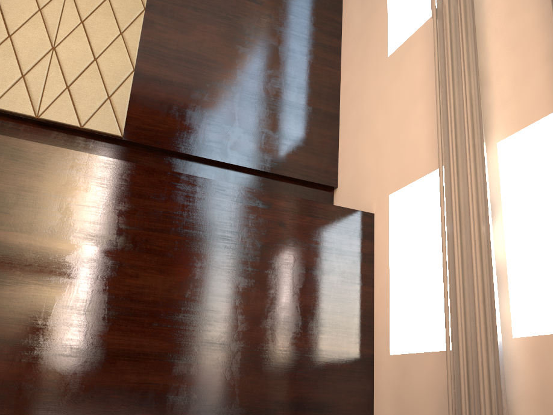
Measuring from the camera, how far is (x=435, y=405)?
3031mm

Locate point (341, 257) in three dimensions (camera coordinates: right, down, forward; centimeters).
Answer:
(46, 36, 382)

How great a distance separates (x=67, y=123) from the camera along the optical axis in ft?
12.8

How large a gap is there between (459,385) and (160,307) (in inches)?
69.0

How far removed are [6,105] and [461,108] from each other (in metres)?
3.07

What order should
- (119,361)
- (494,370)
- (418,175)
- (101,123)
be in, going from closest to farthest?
(494,370) < (119,361) < (418,175) < (101,123)

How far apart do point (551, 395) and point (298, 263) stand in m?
1.76

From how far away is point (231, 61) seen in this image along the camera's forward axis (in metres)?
4.65

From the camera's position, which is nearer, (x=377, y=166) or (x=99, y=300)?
(x=99, y=300)

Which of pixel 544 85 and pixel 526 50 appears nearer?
pixel 544 85

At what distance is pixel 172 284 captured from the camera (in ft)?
10.8

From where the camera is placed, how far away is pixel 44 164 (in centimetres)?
321

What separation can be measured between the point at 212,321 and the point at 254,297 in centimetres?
32

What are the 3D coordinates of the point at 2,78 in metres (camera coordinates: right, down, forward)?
(-1.94, -0.91, 3.82)

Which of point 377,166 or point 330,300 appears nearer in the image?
point 330,300

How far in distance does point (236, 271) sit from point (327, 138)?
6.01ft

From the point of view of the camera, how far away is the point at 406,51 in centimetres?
405

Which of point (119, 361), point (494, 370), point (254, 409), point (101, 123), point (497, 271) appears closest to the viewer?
point (494, 370)

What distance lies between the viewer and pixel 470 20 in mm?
3313

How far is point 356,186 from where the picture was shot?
4397mm

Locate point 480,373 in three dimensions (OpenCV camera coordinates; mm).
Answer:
(1007, 819, 2625)

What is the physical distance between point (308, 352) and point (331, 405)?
0.36 meters

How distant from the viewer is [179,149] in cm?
422
